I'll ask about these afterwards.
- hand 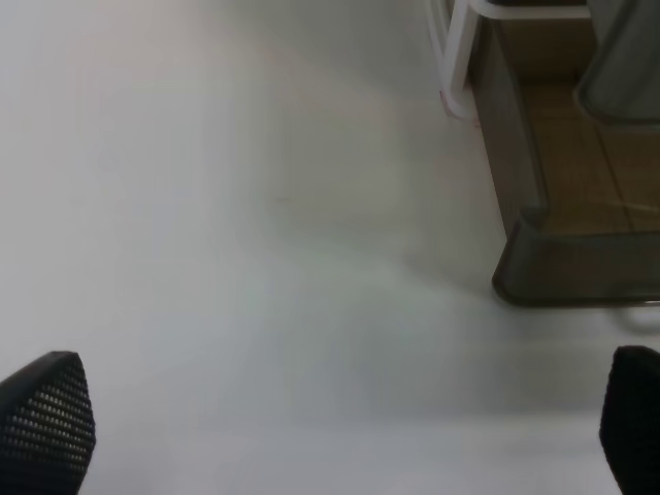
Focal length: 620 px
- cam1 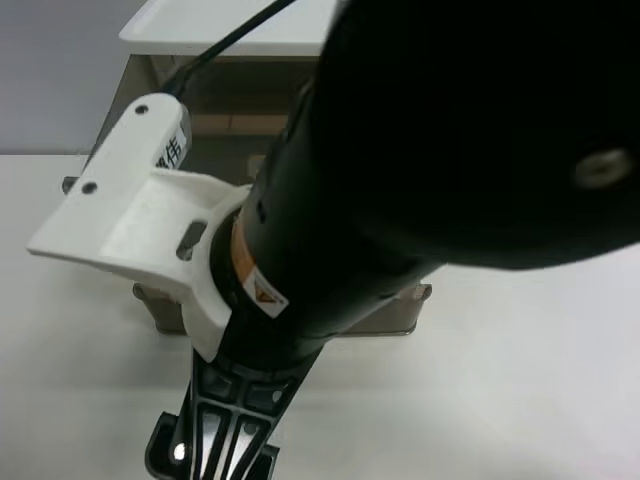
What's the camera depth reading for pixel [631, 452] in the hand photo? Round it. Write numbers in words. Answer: eleven centimetres
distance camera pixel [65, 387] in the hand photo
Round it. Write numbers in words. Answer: eleven centimetres
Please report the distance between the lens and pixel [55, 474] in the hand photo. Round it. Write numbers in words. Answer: eleven centimetres
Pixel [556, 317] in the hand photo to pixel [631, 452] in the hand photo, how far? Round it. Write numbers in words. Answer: sixteen centimetres
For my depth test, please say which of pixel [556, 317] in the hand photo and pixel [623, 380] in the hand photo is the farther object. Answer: pixel [556, 317] in the hand photo
